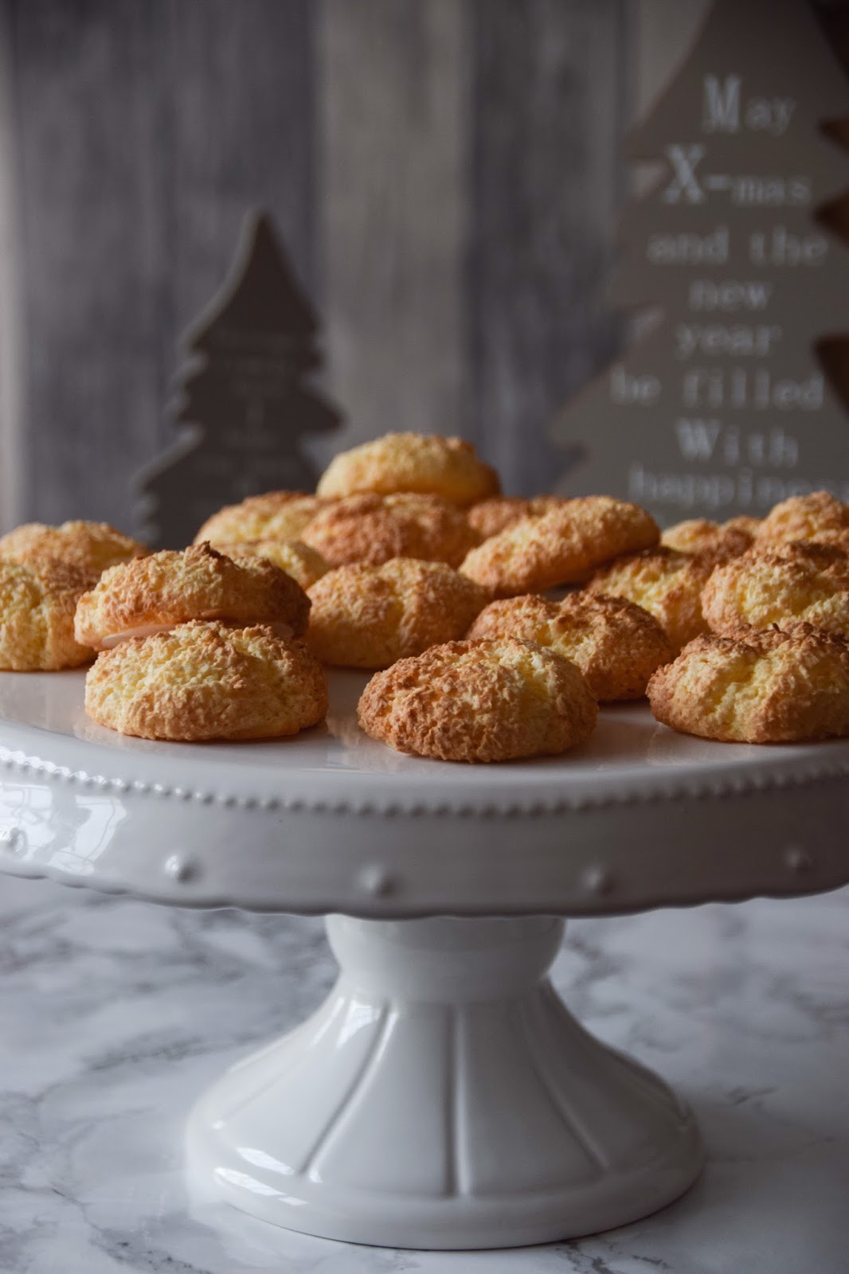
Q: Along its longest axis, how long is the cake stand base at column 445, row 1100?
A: It comes to about 13.5 cm.
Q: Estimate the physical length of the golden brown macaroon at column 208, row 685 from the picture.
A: I'd guess 5.3 cm.
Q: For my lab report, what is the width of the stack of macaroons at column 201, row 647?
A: Something like 5.6 cm.
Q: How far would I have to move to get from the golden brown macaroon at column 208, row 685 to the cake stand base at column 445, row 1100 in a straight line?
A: About 18.3 cm.
